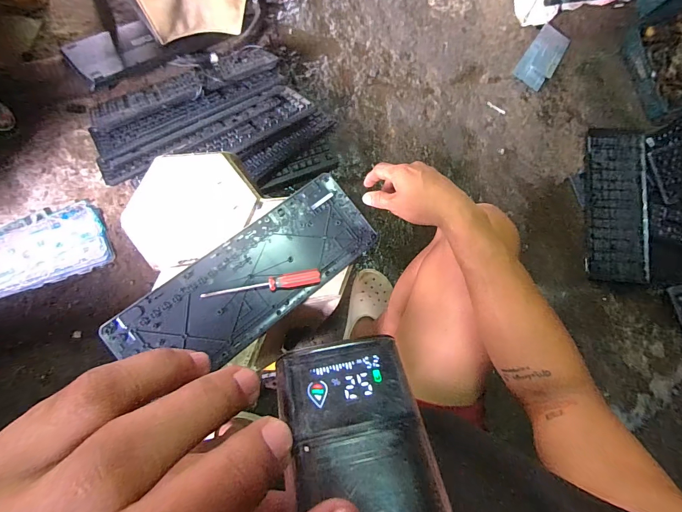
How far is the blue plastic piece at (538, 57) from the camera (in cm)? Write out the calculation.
Edge pixels: (560, 32), (524, 84)
Physical size ≈ 19.0 cm
Apparent size = √((560 - 524)² + (84 - 32)²) = 63 px
Focal length ≈ 350 px
Distance = focal length × physical size / apparent size = 350 × 19.0 / 63 = 105.6 cm
